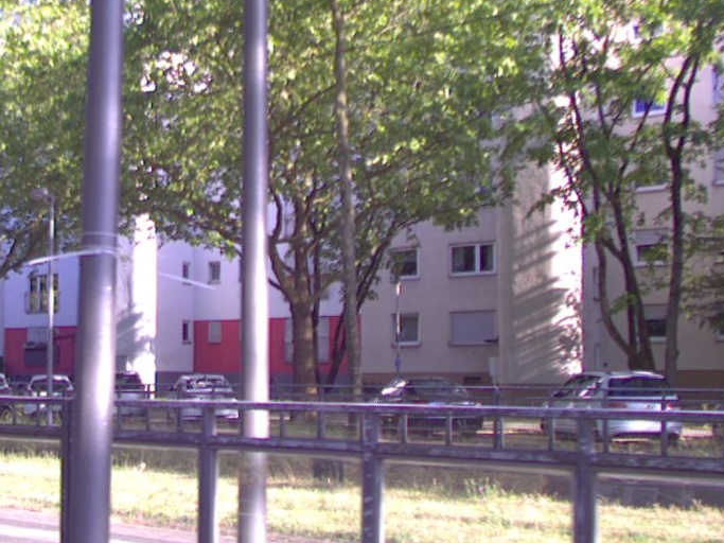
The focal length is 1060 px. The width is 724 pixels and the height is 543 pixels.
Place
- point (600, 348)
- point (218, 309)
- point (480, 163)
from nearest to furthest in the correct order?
point (480, 163) < point (600, 348) < point (218, 309)

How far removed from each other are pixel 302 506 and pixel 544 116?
102 ft

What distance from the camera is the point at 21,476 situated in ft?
43.2

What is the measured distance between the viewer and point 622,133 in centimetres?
3474

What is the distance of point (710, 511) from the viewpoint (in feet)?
36.6

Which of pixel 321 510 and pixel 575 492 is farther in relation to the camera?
pixel 575 492

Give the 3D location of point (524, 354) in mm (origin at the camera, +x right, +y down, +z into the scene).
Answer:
(5580, 2923, 39479)

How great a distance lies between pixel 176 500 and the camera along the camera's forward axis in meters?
10.5

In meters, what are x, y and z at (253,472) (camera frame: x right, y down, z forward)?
(-1.44, 2.62, 14.10)

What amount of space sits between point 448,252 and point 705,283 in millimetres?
11345

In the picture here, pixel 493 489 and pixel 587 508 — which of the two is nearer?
pixel 493 489

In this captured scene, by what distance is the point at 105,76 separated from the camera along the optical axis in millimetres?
3172

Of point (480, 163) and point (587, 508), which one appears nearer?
point (587, 508)

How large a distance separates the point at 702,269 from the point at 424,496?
3147 cm

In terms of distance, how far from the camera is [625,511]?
36.5 ft

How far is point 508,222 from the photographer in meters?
40.2

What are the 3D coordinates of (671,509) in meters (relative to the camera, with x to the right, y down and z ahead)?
(3.08, 2.37, 11.48)

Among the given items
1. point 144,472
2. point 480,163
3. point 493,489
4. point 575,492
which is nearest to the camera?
point 493,489

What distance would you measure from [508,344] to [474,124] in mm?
20050

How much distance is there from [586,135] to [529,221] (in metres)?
8.43

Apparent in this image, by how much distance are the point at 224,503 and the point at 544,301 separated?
2995cm

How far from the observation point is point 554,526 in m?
9.82

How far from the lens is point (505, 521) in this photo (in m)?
9.50
